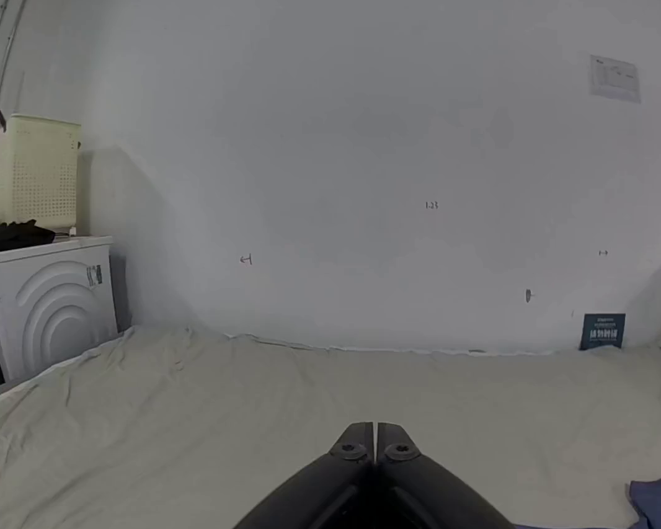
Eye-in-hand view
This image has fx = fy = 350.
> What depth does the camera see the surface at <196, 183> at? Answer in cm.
127.2
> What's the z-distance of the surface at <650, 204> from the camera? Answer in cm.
87.2
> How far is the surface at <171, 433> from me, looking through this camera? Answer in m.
0.597
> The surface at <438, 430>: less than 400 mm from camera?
no
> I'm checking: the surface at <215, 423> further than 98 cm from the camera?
no
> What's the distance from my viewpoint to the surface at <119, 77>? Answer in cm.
133.1
